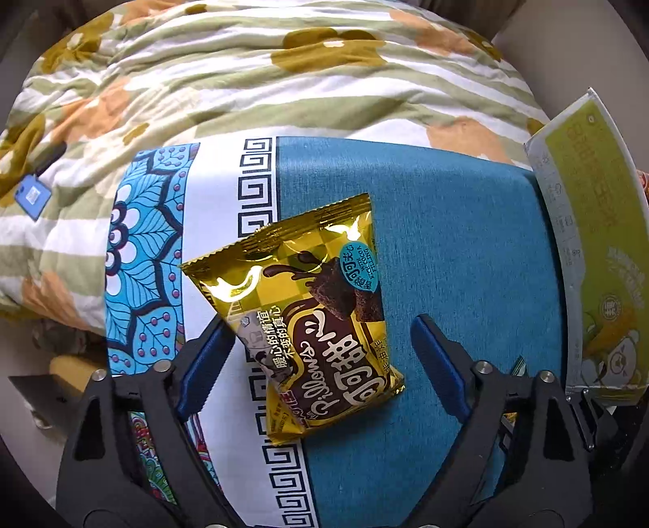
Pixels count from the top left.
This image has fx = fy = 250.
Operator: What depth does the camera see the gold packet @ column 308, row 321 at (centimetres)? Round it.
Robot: 10 cm
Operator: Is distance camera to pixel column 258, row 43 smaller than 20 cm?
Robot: no
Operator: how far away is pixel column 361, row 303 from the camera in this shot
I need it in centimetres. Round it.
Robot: 10 cm
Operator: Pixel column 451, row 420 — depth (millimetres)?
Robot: 133 mm
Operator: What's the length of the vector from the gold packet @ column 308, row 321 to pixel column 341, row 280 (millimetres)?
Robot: 21 mm
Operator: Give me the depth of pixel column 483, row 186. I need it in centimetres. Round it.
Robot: 18 cm
